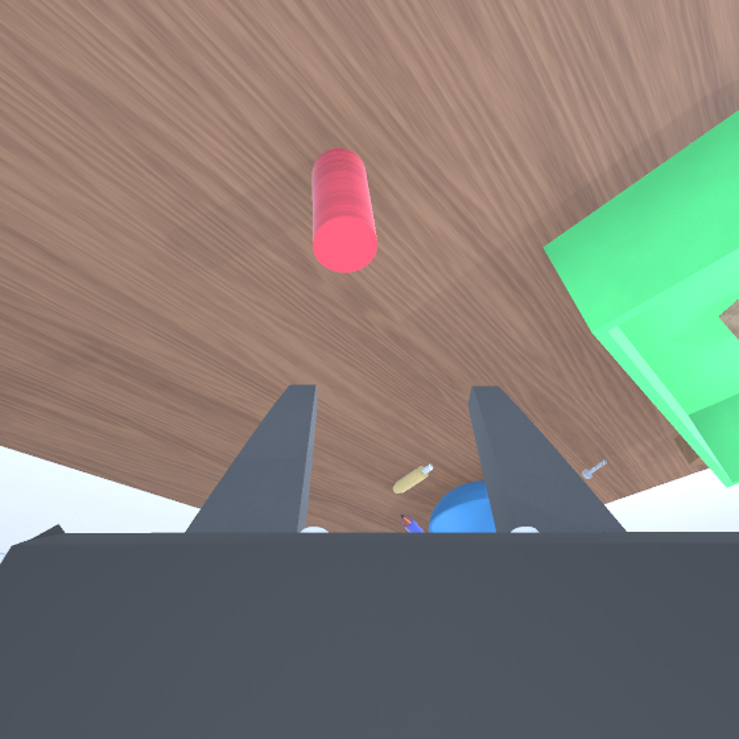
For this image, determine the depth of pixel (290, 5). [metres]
about 0.161 m
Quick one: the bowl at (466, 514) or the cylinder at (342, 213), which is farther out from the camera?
the bowl
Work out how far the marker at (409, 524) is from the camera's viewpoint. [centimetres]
about 49.2 cm
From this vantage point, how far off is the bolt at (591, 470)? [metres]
about 0.444 m
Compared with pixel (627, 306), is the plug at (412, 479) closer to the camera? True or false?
false
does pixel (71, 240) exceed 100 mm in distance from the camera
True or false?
true
